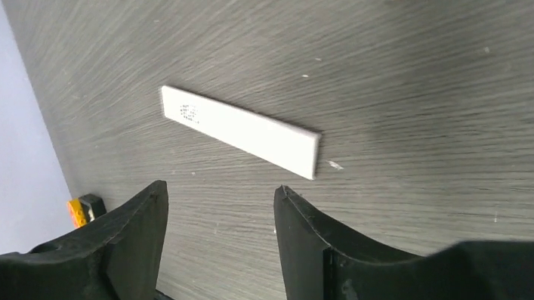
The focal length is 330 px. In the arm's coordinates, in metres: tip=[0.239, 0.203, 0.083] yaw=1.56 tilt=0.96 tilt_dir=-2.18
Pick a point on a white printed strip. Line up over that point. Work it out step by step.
White printed strip: pixel (282, 143)
Going straight down, the gripper lands at: (307, 156)
Gap right in the image: about -0.019 m
Gap up in the image: about 0.002 m
Image right, in the arm's axes = (cos(yaw), sin(yaw)) = (cos(1.56), sin(1.56)) = (0.011, 1.000)
Image up, in the arm's axes = (-sin(yaw), cos(yaw)) = (-1.000, 0.011)
Move = gap right * image right + gap up * image up = -0.019 * (0.011, 1.000) + 0.002 * (-1.000, 0.011) = (-0.002, -0.019) m
Goal = tip + move = (0.239, 0.203) + (-0.002, -0.019) = (0.237, 0.184) m
Distance to move = sqrt((-0.002)^2 + (-0.019)^2) = 0.019 m
Lined up already (within 0.02 m)? 0.019 < 0.02, so yes
